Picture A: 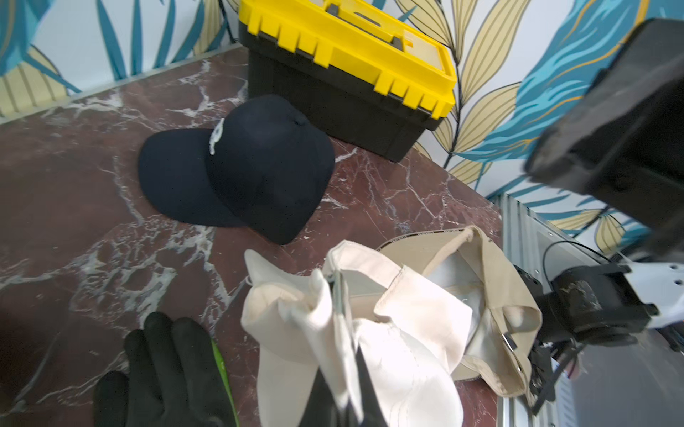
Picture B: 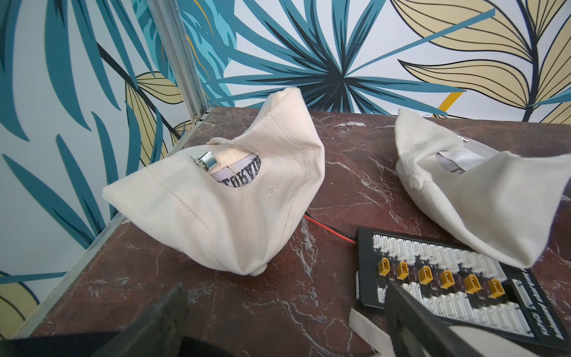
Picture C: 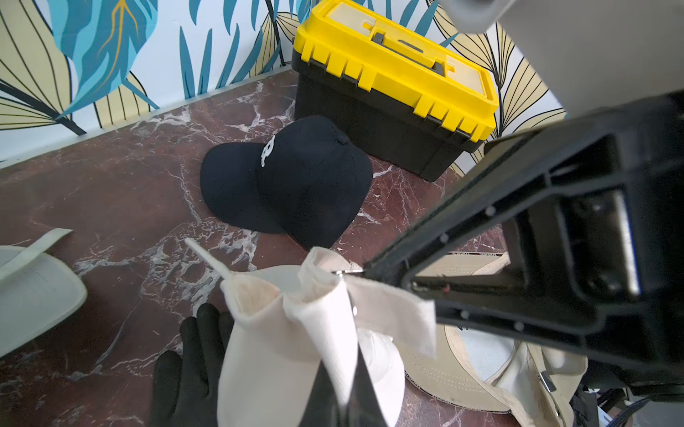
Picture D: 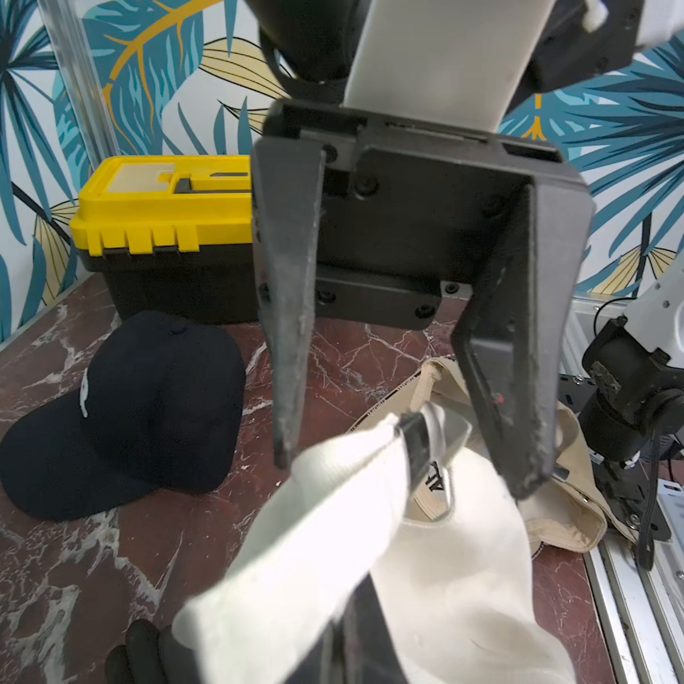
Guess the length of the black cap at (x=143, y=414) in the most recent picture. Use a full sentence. The real-world length of the black cap at (x=143, y=414) in the most recent picture comes to approximately 24.6 centimeters.
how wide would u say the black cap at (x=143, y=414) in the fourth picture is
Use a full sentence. The black cap at (x=143, y=414) in the fourth picture is roughly 14.9 centimeters across.
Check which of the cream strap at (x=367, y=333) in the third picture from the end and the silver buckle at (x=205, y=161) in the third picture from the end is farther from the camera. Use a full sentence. Ranking the cream strap at (x=367, y=333) in the third picture from the end and the silver buckle at (x=205, y=161) in the third picture from the end by depth, the farther comes out as the silver buckle.
